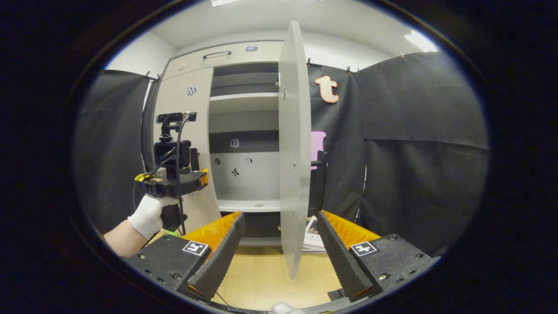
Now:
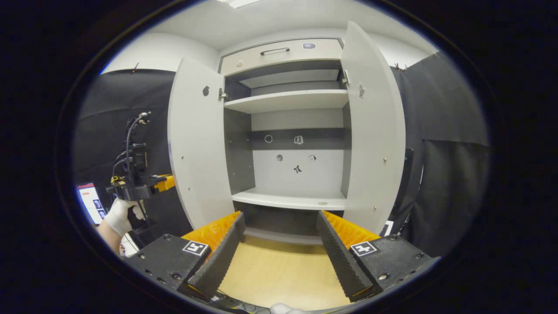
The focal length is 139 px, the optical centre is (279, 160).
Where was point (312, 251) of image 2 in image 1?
[263, 252]
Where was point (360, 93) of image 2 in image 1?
[283, 96]
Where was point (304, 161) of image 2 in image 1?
[241, 164]
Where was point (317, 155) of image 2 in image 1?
[254, 158]
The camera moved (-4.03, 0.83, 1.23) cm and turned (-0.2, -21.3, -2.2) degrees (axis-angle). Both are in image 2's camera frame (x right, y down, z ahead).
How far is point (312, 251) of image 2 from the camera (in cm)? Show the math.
Match in image 1: (263, 252)
Lens distortion: too large to triangulate
Estimated depth: about 38.6 cm
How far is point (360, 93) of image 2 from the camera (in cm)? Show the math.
Match in image 1: (283, 96)
Lens distortion: too large to triangulate
Estimated depth: about 17.0 cm
